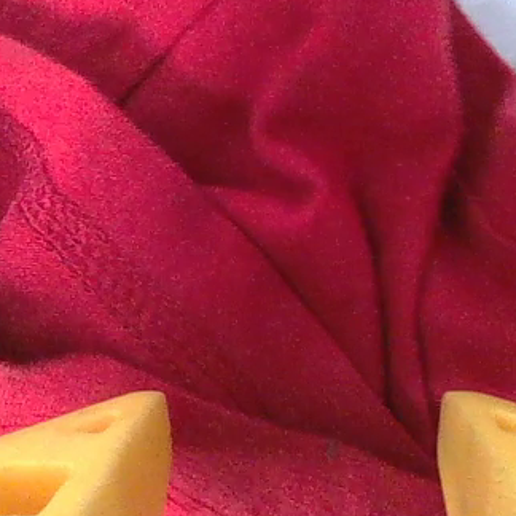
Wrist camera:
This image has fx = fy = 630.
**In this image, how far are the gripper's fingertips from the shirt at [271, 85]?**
roughly 0.056 m

